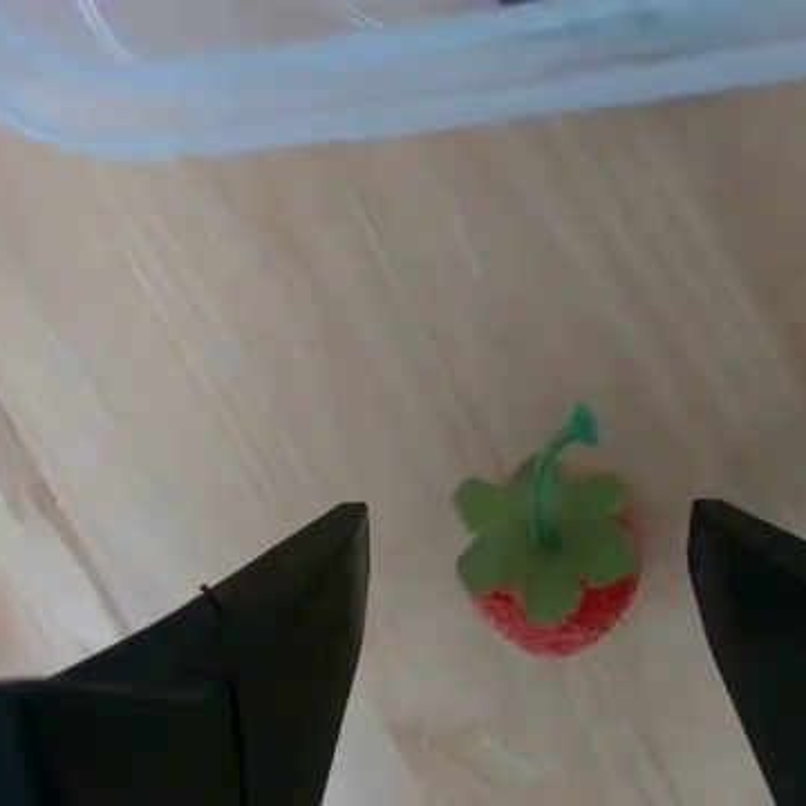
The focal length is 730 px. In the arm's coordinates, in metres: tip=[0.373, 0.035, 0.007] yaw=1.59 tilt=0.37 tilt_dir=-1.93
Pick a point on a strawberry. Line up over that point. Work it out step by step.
Strawberry: pixel (551, 558)
Where the gripper would land: (541, 511)
Error right in the picture ≈ 0.003 m
Error up in the picture ≈ -0.007 m
Picture right, in the arm's axes = (cos(yaw), sin(yaw)) = (cos(1.59), sin(1.59)) = (-0.019, 1.000)
Picture up, in the arm's axes = (-sin(yaw), cos(yaw)) = (-1.000, -0.019)
Move = error right * picture right + error up * picture up = 0.003 * (-0.019, 1.000) + (-0.007) * (-1.000, -0.019) = (0.007, 0.003) m
New position = tip + move = (0.373, 0.035) + (0.007, 0.003) = (0.380, 0.038) m
Length of the move = sqrt(0.007^2 + 0.003^2) = 0.008 m
Already lined up (within 0.02 m)? 0.008 < 0.02, so yes
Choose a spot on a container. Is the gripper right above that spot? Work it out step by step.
Container: pixel (133, 79)
Where the gripper would land: (541, 511)
Error right in the picture ≈ -0.075 m
Error up in the picture ≈ 0.069 m
Picture right, in the arm's axes = (cos(yaw), sin(yaw)) = (cos(1.59), sin(1.59)) = (-0.019, 1.000)
Picture up, in the arm's axes = (-sin(yaw), cos(yaw)) = (-1.000, -0.019)
Move = error right * picture right + error up * picture up = -0.075 * (-0.019, 1.000) + 0.069 * (-1.000, -0.019) = (-0.068, -0.076) m
New position = tip + move = (0.373, 0.035) + (-0.068, -0.076) = (0.305, -0.041) m
Length of the move = sqrt((-0.068)^2 + (-0.076)^2) = 0.102 m
Lined up (within 0.02 m)? 0.102 >= 0.02, so no
